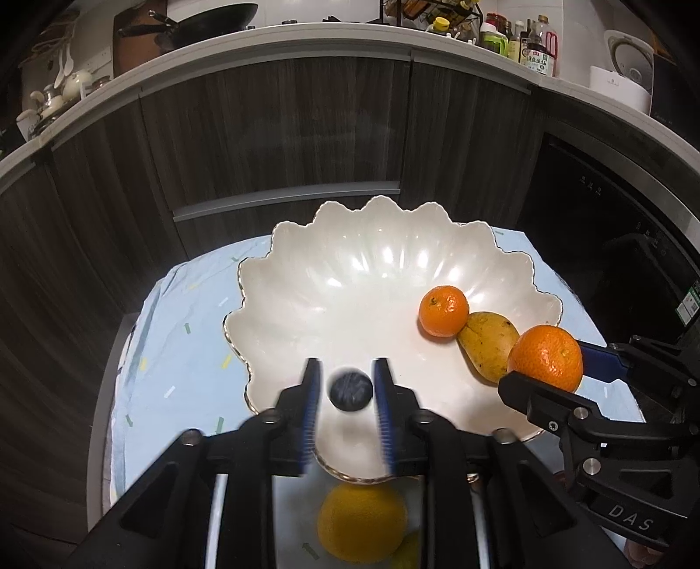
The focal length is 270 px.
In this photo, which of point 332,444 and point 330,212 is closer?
point 332,444

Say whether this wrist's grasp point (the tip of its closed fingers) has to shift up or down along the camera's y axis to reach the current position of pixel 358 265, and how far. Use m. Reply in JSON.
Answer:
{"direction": "up", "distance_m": 0.070}

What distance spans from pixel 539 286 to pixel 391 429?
0.325 meters

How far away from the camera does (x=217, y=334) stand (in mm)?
241

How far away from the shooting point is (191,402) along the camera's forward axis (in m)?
0.192

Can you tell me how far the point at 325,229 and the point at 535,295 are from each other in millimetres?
225

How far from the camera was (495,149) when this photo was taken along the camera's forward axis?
0.557 m

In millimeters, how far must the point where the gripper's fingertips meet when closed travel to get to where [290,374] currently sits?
82

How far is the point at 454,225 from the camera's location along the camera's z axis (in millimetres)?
281

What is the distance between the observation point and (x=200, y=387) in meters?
0.202

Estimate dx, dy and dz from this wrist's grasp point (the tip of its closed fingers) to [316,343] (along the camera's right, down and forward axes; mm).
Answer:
(-27, 6, 108)

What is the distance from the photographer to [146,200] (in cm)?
49.9

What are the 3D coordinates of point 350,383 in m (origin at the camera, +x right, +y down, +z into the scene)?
(0.001, 0.036, 0.110)

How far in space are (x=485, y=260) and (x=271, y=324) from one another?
227 millimetres

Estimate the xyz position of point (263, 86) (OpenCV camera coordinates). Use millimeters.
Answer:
(-166, -420, 393)

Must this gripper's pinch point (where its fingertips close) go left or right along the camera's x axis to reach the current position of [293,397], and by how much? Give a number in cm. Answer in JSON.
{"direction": "left", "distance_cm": 2.0}

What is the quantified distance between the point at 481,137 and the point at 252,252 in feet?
2.010

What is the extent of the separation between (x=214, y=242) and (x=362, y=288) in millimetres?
525

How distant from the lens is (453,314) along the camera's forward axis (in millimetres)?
217

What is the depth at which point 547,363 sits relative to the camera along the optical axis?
9.7 cm

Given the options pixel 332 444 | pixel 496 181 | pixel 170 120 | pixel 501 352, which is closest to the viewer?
pixel 332 444

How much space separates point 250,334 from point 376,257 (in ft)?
0.546

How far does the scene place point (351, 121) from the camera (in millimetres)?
487

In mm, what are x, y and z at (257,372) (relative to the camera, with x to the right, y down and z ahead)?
(-59, 49, 166)

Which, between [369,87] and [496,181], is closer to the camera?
[369,87]

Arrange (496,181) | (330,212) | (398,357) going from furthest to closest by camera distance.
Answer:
(496,181) → (330,212) → (398,357)
